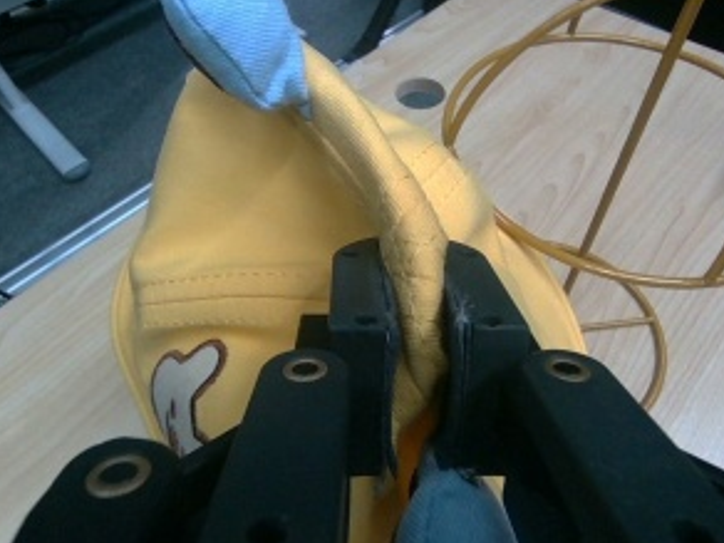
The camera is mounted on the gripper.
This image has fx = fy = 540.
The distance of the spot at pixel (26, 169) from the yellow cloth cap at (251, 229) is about 4.9ft.
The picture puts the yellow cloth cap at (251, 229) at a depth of 0.4ft.
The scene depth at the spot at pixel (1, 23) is 5.5ft.
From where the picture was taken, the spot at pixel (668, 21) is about 4.5ft away.
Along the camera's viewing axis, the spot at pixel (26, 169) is 4.4ft out.
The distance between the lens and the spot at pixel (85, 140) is 4.6ft.
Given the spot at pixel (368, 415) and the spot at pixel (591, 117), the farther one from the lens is the spot at pixel (591, 117).
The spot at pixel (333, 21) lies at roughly 5.4ft from the camera.
